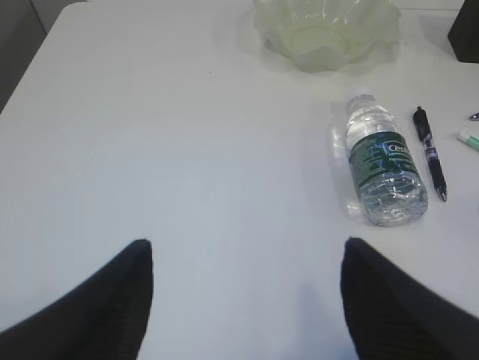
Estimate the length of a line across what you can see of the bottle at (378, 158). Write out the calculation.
Real span ≈ 5.9 cm
Opposite edges: (352, 170), (406, 146)
Apparent span = √((406 − 352)² + (170 − 146)²) = 59 px
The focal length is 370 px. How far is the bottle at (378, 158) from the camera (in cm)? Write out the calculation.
Depth = focal length × real span / apparent span = 370 × 5.9 / 59 = 37.0 cm
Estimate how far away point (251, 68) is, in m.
0.547
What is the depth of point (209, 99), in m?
0.505
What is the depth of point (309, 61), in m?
0.527
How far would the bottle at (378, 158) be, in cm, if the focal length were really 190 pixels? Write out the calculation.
Depth = focal length × real span / apparent span = 190 × 5.9 / 59 = 19.0 cm
